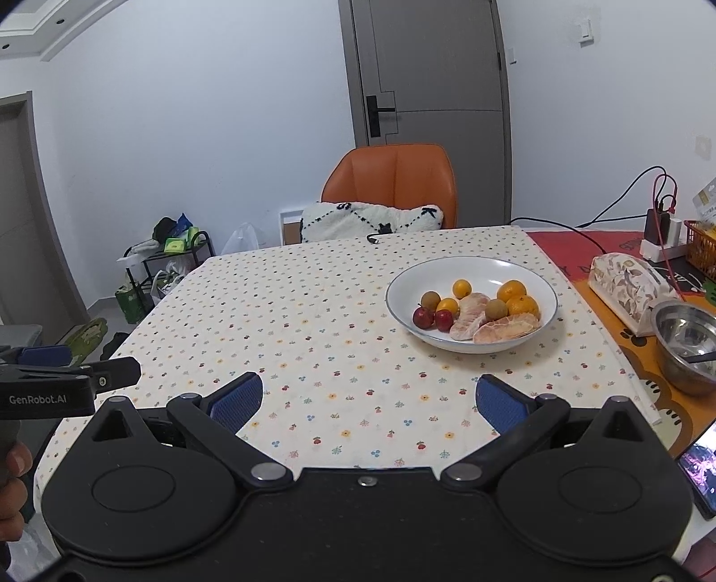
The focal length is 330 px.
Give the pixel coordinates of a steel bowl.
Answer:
[685, 345]

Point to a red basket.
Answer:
(703, 251)

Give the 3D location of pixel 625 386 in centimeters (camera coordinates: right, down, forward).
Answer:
(25.4, 8.9, 24.8)

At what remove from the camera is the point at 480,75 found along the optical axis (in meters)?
1.46

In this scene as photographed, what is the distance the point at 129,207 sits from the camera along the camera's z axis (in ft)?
6.03

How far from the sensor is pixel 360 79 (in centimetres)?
150.3

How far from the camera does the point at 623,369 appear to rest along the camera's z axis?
26.4 centimetres

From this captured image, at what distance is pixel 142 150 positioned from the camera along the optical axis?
1655 mm

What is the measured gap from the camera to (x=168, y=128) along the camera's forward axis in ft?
5.25

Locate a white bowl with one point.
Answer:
(475, 269)

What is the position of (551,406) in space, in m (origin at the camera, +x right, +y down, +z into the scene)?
(0.051, 0.031, 0.079)

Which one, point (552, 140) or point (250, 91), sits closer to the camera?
point (552, 140)

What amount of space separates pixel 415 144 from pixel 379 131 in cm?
70.8

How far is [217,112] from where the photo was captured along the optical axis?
5.184ft

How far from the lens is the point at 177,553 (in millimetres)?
32

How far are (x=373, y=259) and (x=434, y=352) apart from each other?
0.27 m

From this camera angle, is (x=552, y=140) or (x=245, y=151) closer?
(x=552, y=140)

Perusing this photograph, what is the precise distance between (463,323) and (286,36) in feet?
6.07

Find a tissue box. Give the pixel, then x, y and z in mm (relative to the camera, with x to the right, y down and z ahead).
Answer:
(627, 287), at (327, -11, 328)

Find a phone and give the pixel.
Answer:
(703,466)

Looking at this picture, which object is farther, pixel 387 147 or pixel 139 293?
pixel 139 293

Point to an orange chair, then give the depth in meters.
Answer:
[394, 184], 1.087 meters

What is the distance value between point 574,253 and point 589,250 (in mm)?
45
